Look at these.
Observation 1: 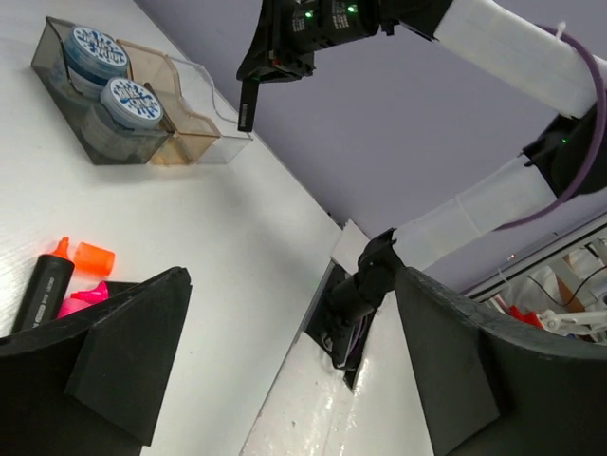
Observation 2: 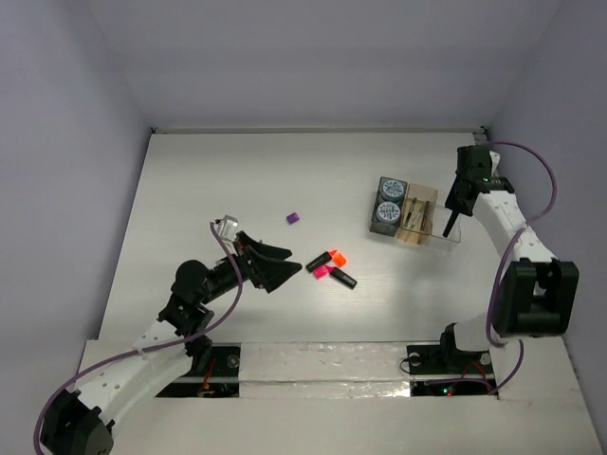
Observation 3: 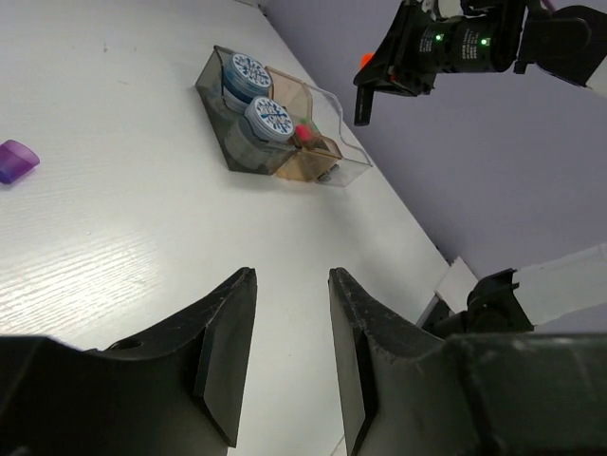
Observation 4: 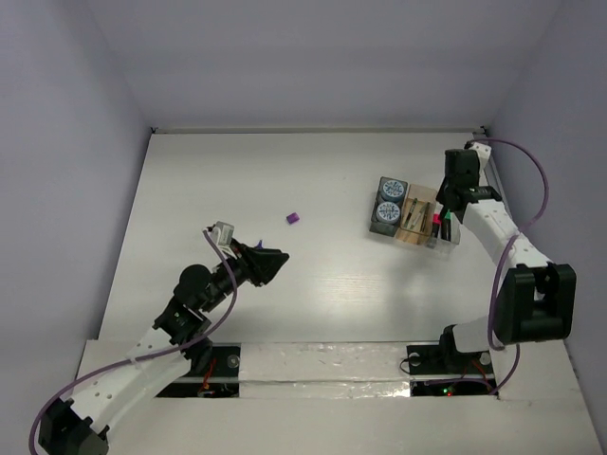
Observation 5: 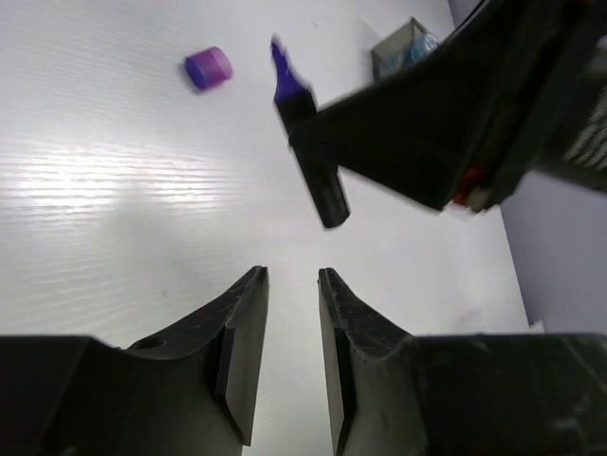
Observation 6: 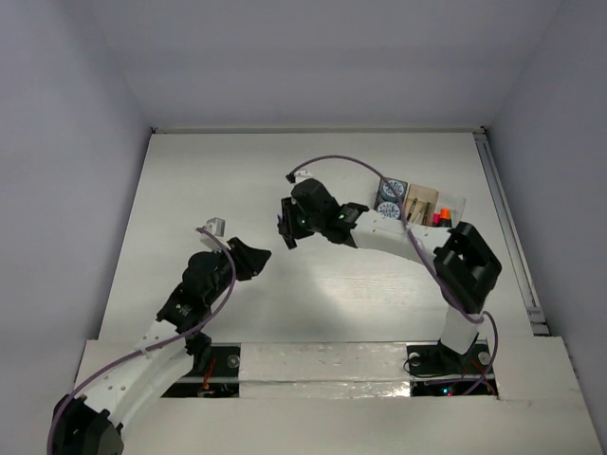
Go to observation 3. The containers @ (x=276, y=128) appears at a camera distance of 45 cm.
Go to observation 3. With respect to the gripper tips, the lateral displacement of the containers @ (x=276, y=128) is 3 cm left.
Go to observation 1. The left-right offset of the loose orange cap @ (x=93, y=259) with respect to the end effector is 19 cm left.
